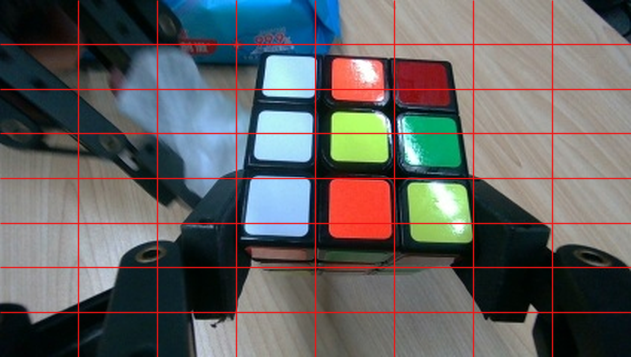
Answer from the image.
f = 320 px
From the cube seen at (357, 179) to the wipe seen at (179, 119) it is seven centimetres.
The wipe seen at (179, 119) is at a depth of eleven centimetres.
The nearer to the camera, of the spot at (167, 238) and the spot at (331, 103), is the spot at (331, 103).
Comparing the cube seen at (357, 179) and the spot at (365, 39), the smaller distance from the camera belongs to the cube seen at (357, 179).
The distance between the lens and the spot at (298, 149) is seven centimetres.
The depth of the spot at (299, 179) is seven centimetres.
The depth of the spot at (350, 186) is seven centimetres.
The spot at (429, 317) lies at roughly eighteen centimetres from the camera.
